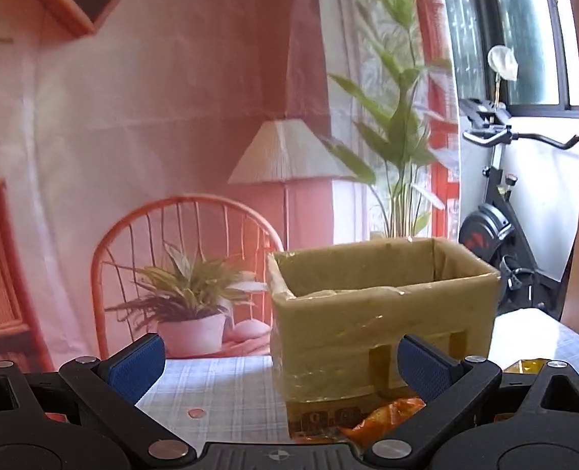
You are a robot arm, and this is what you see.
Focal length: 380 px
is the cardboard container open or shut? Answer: it's open at the top.
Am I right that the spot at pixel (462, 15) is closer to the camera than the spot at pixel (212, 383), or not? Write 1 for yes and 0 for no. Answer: 0
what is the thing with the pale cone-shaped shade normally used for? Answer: it's used to light up a room.
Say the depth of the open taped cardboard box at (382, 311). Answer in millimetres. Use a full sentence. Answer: The camera is separated from the open taped cardboard box at (382, 311) by 411 mm.
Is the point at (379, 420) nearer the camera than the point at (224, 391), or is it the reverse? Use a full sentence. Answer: Between the point at (224, 391) and the point at (379, 420), the nearer to the camera turns out to be the point at (379, 420).
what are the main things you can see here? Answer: cardboard box, plants, lamp, red chair, exercise bike, blue-padded gripper
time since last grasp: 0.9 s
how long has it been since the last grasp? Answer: 0.9 s
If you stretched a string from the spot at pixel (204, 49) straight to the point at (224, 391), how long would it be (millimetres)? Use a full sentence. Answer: The actual distance between the spot at pixel (204, 49) and the point at (224, 391) is close to 617 mm.
